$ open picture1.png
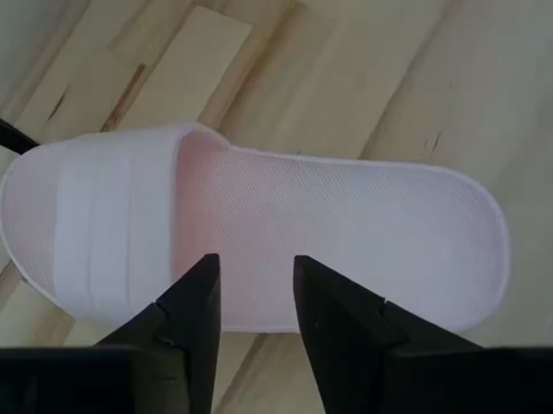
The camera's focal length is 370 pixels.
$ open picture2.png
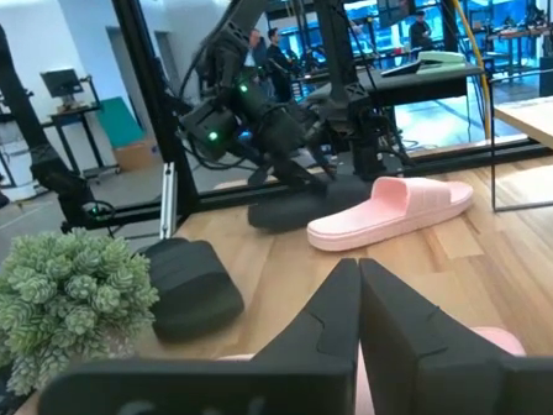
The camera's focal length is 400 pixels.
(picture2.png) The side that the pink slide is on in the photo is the right.
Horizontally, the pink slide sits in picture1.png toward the left.
